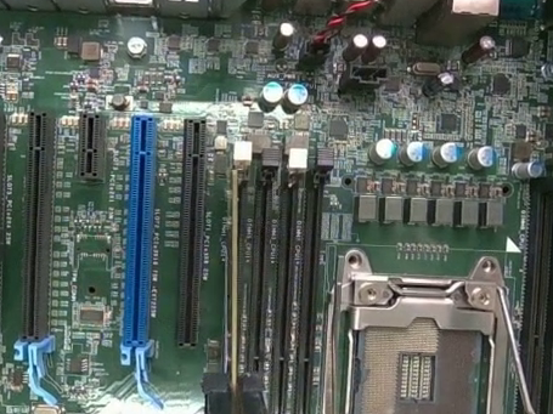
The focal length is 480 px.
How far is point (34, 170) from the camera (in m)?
0.186
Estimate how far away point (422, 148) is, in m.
0.188
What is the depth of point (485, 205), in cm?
19.2
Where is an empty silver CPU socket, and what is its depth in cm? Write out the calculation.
Pixel: (418, 364)
Endpoints: (348, 357), (507, 364)
Apparent size = √((507 - 348)² + (364 - 357)²) = 159 px
Actual size ≈ 6.8 cm
Distance from the camera = focal length × actual size / apparent size = 480 × 6.8 / 159 = 20.5 cm
